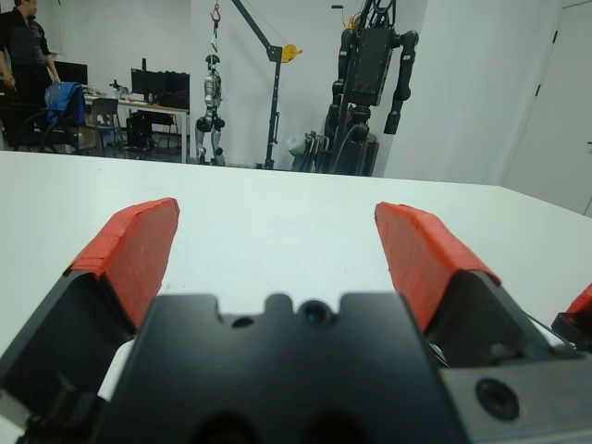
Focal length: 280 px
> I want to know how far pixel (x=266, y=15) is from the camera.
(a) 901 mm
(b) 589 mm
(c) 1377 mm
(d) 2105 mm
(d) 2105 mm
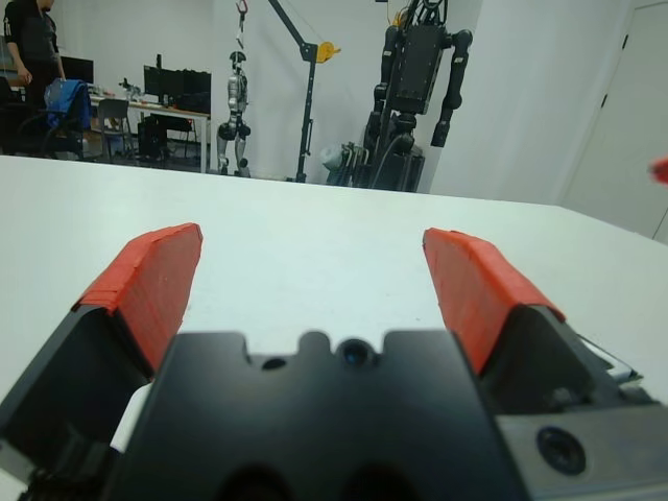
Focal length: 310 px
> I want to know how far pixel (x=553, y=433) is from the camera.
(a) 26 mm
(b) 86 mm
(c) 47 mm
(c) 47 mm
